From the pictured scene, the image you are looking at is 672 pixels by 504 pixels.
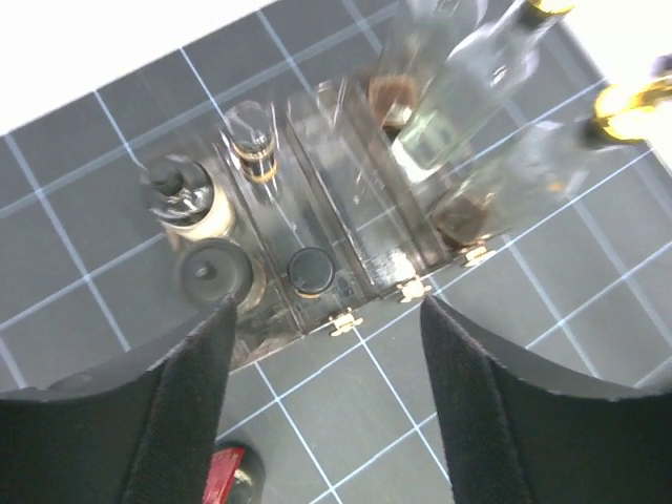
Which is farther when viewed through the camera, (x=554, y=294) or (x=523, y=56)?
(x=554, y=294)

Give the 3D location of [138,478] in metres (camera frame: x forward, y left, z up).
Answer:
(0.074, 0.036, -0.041)

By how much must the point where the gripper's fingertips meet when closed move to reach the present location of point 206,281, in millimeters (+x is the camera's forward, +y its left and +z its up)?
(186, 103, -4)

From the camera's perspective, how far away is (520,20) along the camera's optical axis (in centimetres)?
25.4

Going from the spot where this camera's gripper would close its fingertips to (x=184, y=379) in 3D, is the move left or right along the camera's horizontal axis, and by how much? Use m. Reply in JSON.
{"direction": "left", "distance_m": 0.033}

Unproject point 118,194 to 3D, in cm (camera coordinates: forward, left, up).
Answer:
(45.2, 24.2, 6.6)

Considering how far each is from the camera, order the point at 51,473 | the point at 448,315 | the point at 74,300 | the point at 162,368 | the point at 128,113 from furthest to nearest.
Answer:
the point at 128,113 > the point at 74,300 > the point at 448,315 > the point at 162,368 > the point at 51,473

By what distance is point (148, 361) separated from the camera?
0.286 ft

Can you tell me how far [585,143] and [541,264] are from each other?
267 mm

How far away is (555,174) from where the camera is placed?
0.278 m

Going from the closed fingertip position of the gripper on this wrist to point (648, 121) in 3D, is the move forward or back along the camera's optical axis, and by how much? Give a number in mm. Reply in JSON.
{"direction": "forward", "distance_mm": 68}

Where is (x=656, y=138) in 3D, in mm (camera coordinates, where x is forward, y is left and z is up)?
(523, -411, 149)

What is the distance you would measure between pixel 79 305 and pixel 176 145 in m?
0.202

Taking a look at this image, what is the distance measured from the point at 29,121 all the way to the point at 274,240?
305 millimetres

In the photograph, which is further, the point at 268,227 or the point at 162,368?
the point at 268,227

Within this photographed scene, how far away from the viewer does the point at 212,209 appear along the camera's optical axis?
370 millimetres

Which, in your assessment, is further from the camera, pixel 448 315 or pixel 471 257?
pixel 471 257

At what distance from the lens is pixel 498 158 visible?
31.7cm

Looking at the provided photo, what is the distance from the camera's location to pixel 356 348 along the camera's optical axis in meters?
0.451

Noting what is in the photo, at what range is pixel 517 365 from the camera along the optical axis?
83 mm

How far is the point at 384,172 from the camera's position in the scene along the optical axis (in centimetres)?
48.1

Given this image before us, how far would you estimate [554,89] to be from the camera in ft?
1.712

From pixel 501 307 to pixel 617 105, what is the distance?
0.292 m

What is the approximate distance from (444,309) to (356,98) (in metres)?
0.386

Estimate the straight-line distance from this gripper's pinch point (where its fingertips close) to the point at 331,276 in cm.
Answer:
20.4

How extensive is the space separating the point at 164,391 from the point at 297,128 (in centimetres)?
43.4

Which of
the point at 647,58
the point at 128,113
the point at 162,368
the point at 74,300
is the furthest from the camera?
the point at 647,58
